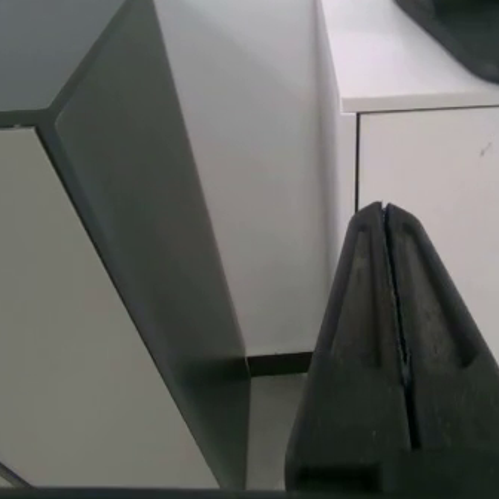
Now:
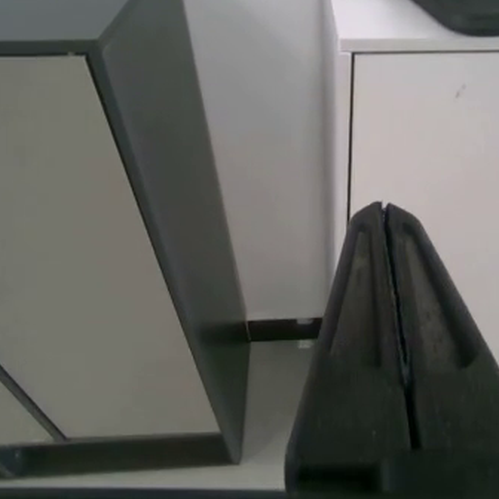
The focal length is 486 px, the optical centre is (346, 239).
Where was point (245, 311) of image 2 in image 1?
[244, 346]
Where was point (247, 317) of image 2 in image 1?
[246, 352]
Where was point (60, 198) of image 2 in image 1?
[21, 277]
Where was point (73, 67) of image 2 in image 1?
[22, 139]
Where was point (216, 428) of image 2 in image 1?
[215, 486]
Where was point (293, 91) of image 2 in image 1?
[287, 123]
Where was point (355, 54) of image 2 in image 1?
[361, 114]
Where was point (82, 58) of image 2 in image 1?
[31, 130]
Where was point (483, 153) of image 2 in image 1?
out of view
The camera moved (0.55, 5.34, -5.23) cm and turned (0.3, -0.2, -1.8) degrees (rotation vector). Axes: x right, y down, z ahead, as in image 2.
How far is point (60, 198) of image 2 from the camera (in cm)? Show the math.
Match in image 1: (21, 277)
Lens distortion: small
Without the rotation = (21, 277) rotated by (-0.3, 0.2, 1.8) degrees = (22, 269)
Shift in y = 269 − 198 = 71 px
Pixels from centre = 269 − 239 = 30 px
Depth = (focal length × move down − pixels from centre × move ahead) / shift = (486 × 5.34 − 30 × (-5.23)) / 71 = (2595.24 − (-156.9)) / 71 = 2752.14 / 71 = 38.8 cm
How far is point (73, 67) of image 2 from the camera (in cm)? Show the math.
Match in image 1: (22, 139)
Lens distortion: small
Without the rotation = (22, 139) rotated by (-0.3, 0.2, 1.8) degrees = (28, 132)
Shift in y = 132 − 67 = 65 px
Pixels from centre = 132 − 239 = -107 px
Depth = (focal length × move down − pixels from centre × move ahead) / shift = (486 × 5.34 − (-107) × (-5.23)) / 65 = (2595.24 − 559.61) / 65 = 2035.63 / 65 = 31.3 cm
